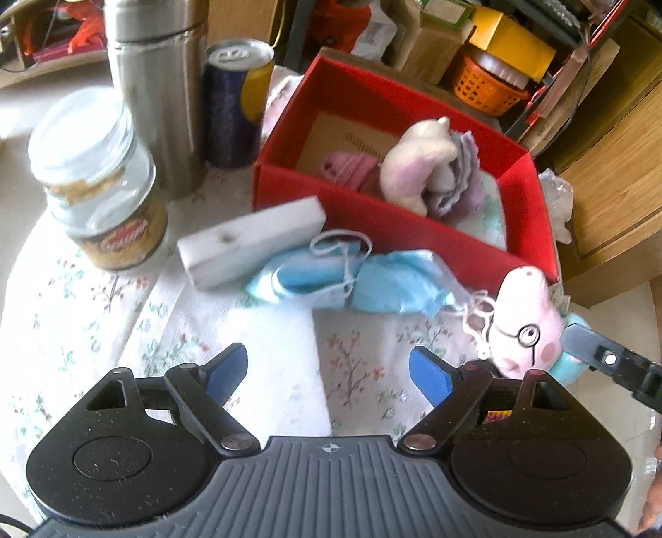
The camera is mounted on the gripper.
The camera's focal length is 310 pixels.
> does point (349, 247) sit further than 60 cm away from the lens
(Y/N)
N.
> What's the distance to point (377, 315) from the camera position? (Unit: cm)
26 cm.
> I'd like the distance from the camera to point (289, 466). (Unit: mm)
54 mm.
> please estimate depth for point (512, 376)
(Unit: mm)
229 mm.
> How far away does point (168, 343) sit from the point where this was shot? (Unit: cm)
20 cm.
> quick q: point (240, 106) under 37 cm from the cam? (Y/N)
Y.
